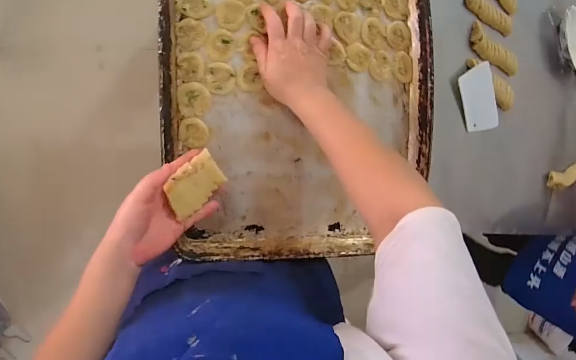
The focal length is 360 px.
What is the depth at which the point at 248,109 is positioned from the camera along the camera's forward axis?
1.669ft

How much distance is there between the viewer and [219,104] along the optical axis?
1.628ft

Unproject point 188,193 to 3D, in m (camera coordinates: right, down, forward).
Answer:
(-0.119, 0.015, 0.418)

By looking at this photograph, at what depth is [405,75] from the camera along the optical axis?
54.9 cm

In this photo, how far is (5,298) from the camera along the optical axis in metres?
1.112

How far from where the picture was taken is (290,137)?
0.533m

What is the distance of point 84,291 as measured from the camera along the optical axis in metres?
0.331

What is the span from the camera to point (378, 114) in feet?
1.806

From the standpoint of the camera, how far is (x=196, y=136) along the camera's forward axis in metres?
0.494

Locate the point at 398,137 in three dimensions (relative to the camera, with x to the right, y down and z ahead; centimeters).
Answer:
(18.2, -7.1, 56.6)

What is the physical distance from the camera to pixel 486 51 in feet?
1.980

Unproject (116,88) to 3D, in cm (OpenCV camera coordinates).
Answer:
(-60.0, -34.4, 115.4)
